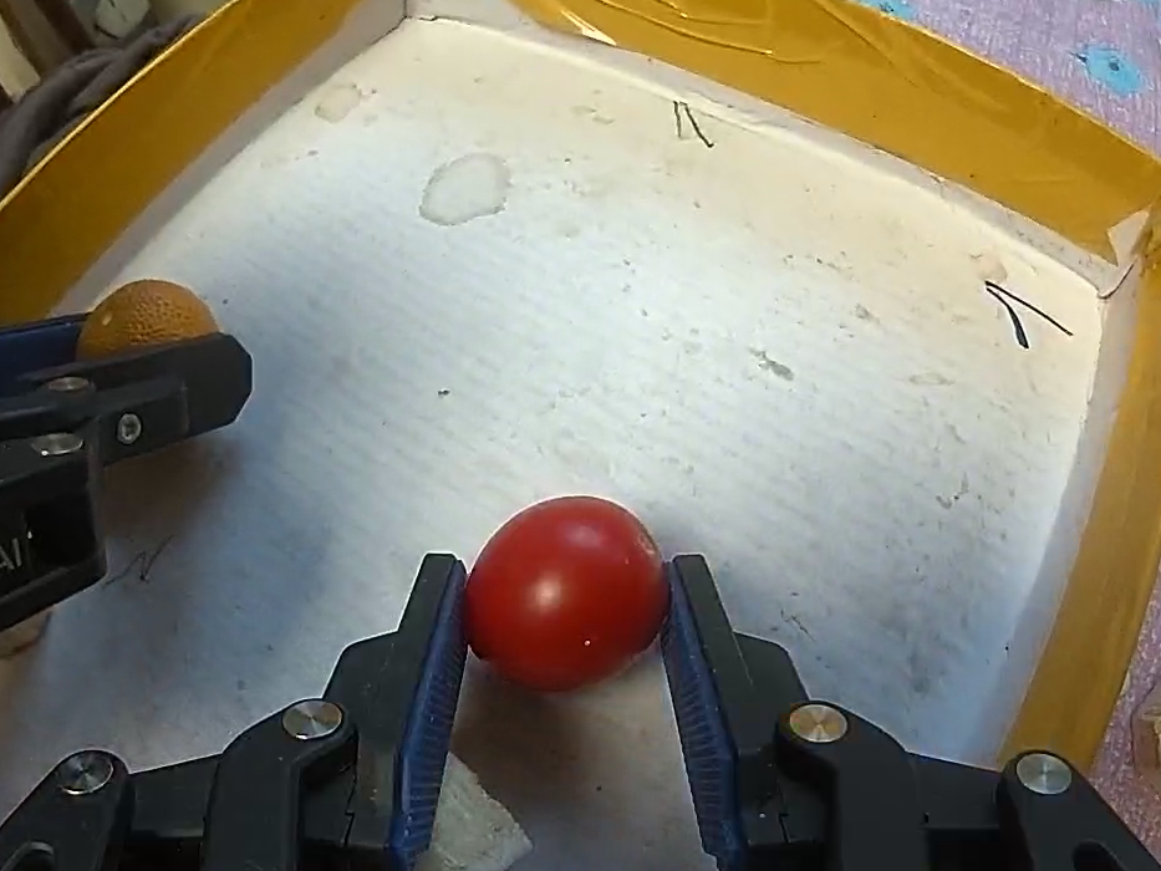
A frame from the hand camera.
Operator: Could a parallel gripper set to 70 mm close around the red tomato? Return a boolean.
Robot: true
